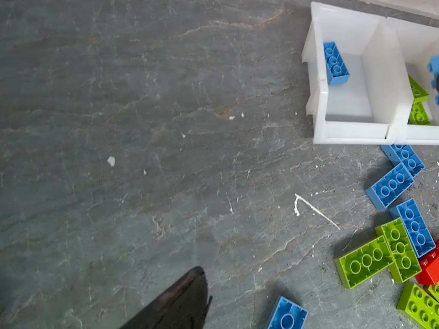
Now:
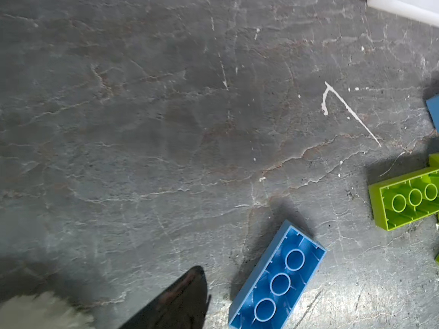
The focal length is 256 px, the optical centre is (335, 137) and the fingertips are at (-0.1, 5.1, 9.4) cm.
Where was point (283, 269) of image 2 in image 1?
out of view
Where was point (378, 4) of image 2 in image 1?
[319, 142]
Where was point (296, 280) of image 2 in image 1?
out of view
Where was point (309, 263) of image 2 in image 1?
[297, 323]
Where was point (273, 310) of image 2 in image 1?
out of view
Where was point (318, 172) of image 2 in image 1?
[297, 257]
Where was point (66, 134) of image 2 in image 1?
[138, 264]
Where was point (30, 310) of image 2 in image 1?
out of view
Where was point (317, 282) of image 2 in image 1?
out of view
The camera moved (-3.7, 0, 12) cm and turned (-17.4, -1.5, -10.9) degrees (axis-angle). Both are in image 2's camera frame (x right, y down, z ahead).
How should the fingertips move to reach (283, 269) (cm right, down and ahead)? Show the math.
In image 1: out of view, so can't triangulate
Estimated depth ≈ 16.9 cm
Right of the camera ≈ -3.4 cm
Down from the camera ≈ 8.2 cm
Offset = (right, down, depth) - fingertips = (-3.4, 8.2, 16.9) - (-0.1, 5.1, 9.4) = (-3.3, 3.1, 7.5) cm
Between the fingers? no
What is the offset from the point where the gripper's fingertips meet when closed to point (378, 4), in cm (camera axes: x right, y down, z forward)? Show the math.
In image 1: (319, 142)
Lens distortion: small, but non-square pixels can throw off triangulation
Estimated depth ≈ 19.7 cm
Right of the camera ≈ 3.4 cm
Down from the camera ≈ -9.6 cm
Offset = (right, down, depth) - fingertips = (3.4, -9.6, 19.7) - (-0.1, 5.1, 9.4) = (3.5, -14.7, 10.3) cm
Between the fingers? no
